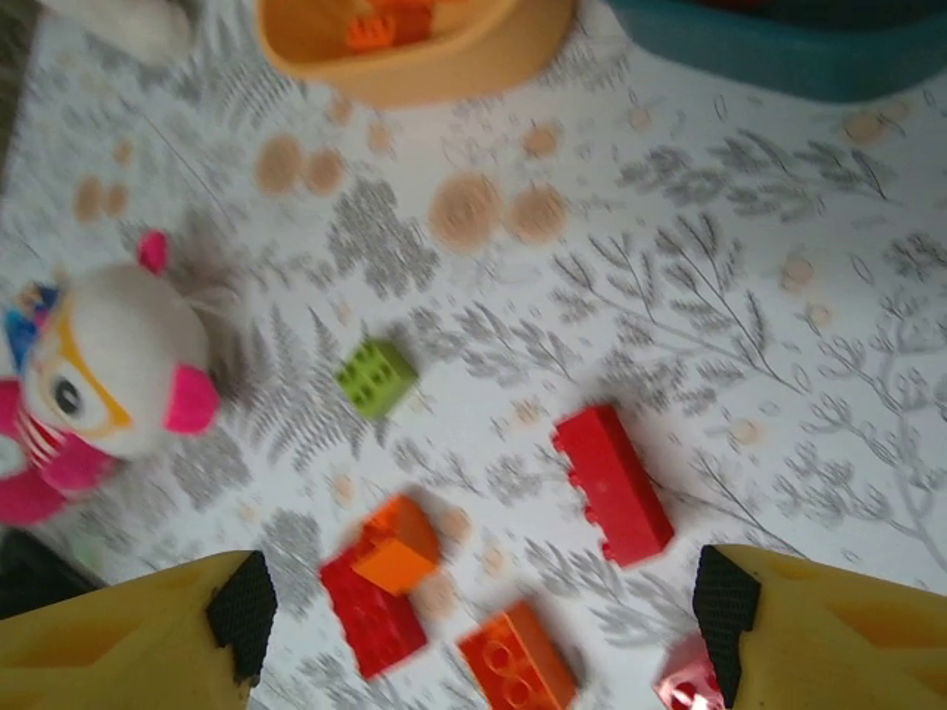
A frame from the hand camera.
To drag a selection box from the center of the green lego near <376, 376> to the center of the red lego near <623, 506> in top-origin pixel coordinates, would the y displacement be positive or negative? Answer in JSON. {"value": "positive"}
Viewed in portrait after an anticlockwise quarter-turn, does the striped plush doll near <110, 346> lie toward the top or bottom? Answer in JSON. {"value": "bottom"}
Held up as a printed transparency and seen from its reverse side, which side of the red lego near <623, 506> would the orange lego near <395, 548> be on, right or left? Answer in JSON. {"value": "right"}
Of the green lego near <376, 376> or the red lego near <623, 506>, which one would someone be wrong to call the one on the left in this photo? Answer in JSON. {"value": "the red lego"}
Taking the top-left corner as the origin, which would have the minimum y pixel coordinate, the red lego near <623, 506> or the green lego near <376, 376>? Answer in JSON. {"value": "the green lego"}
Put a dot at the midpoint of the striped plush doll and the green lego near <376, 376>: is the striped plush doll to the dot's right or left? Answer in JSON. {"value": "left"}
